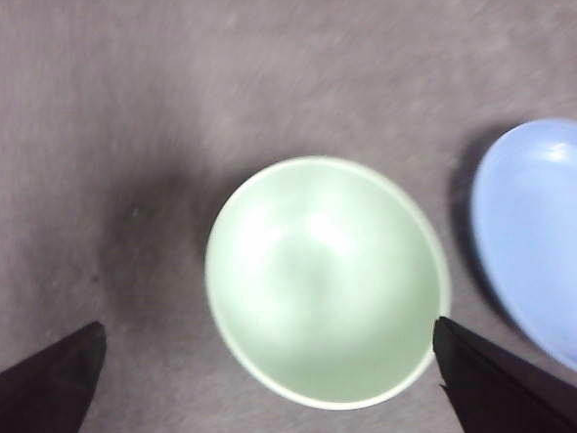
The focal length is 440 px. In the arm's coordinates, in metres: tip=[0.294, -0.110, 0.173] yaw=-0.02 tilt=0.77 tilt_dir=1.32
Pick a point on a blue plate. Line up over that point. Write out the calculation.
Blue plate: pixel (523, 212)
Going straight down, the gripper lands at: (217, 371)
Gap right in the picture: about 0.231 m
Gap up in the picture: about 0.119 m
Picture right, in the arm's axes = (cos(yaw), sin(yaw)) = (cos(-0.02), sin(-0.02)) = (1.000, -0.020)
Picture up, in the arm's axes = (-sin(yaw), cos(yaw)) = (0.020, 1.000)
Move = gap right * picture right + gap up * picture up = 0.231 * (1.000, -0.020) + 0.119 * (0.020, 1.000) = (0.233, 0.114) m
New position = tip + move = (0.294, -0.110) + (0.233, 0.114) = (0.527, 0.004) m
Distance to move = sqrt(0.233^2 + 0.114^2) = 0.259 m
Lined up already (within 0.02 m)? 0.259 >= 0.02, so no
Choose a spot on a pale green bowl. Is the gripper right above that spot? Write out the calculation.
Pale green bowl: pixel (328, 274)
Going straight down, the gripper lands at: (217, 371)
Gap right in the picture: about 0.071 m
Gap up in the picture: about 0.062 m
Picture right, in the arm's axes = (cos(yaw), sin(yaw)) = (cos(-0.02), sin(-0.02)) = (1.000, -0.020)
Picture up, in the arm's axes = (-sin(yaw), cos(yaw)) = (0.020, 1.000)
Move = gap right * picture right + gap up * picture up = 0.071 * (1.000, -0.020) + 0.062 * (0.020, 1.000) = (0.072, 0.061) m
New position = tip + move = (0.294, -0.110) + (0.072, 0.061) = (0.366, -0.049) m
Distance to move = sqrt(0.072^2 + 0.061^2) = 0.094 m
Lined up (within 0.02 m)? 0.094 >= 0.02, so no
